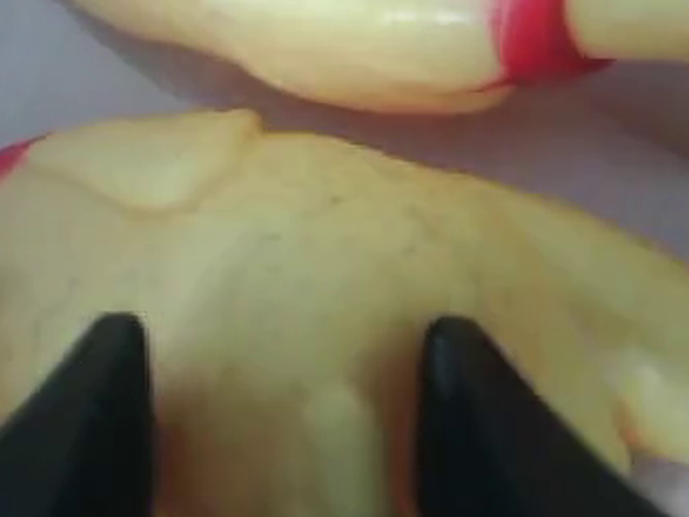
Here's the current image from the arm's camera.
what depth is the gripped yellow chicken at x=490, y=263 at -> 12.8cm
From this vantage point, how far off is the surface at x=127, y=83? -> 23.1cm
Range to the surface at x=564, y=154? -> 18.7cm
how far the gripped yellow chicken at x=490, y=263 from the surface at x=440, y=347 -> 2.1cm
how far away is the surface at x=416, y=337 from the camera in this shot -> 11.8cm
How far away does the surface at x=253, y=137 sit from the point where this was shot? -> 14.1cm
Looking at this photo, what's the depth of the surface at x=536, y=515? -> 8.2cm
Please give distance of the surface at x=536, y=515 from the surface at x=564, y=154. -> 11.4cm
